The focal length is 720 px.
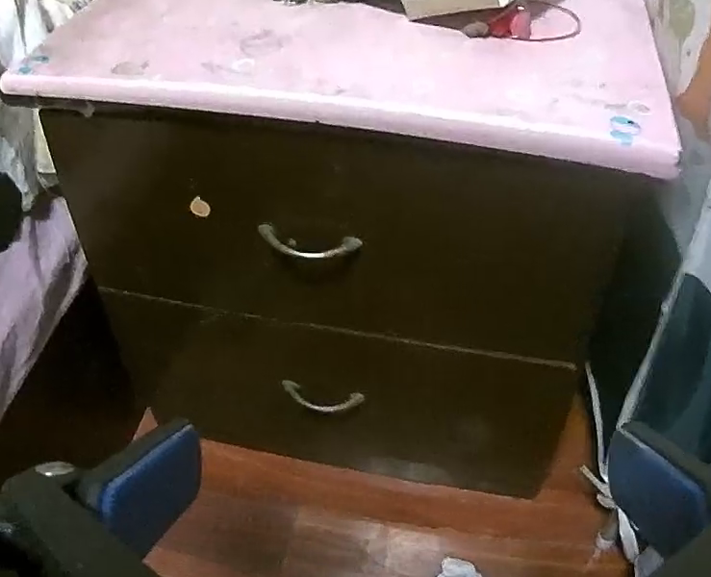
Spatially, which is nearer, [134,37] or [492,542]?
[134,37]

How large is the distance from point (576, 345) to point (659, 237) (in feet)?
0.36

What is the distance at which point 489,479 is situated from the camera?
28.67 inches

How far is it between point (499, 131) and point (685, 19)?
151 mm

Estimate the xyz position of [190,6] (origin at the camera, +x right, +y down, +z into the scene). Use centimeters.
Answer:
(-13.6, -22.7, 53.7)

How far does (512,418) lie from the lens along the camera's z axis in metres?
0.64

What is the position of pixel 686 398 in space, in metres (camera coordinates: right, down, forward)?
(0.252, 0.086, 0.502)

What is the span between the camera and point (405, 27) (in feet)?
1.63

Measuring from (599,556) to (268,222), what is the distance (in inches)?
20.30

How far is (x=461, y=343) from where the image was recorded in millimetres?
572

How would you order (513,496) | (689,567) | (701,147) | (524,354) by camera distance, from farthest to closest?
(513,496) > (524,354) > (701,147) > (689,567)

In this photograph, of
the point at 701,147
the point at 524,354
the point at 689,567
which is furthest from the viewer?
the point at 524,354

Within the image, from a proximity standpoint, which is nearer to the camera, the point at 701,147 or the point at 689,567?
the point at 689,567

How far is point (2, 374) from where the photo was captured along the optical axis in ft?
1.84

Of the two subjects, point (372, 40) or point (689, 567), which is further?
point (372, 40)

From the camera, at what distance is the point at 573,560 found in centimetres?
71.6

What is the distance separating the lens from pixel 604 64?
18.10 inches

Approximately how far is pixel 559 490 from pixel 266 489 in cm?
33.2

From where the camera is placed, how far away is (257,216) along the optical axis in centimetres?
51.7

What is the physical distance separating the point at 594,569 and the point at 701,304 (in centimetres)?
39.0

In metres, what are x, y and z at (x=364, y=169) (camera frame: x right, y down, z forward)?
(0.005, -0.078, 0.464)

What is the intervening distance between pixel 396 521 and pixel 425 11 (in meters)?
0.53

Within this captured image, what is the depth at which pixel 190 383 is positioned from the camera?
711mm
